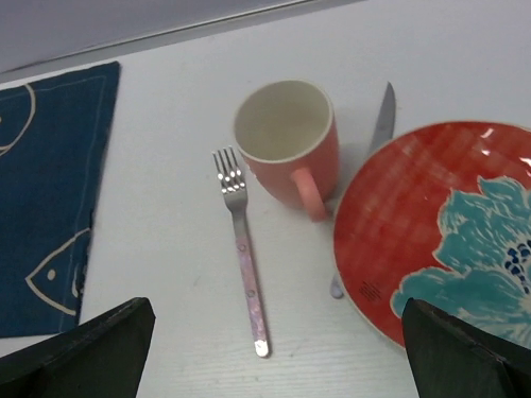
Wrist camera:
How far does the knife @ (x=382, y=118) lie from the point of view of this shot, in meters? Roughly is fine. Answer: 0.42
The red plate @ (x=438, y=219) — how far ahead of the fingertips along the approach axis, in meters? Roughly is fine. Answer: 0.17
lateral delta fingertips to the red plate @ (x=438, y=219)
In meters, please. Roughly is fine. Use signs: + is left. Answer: -0.14
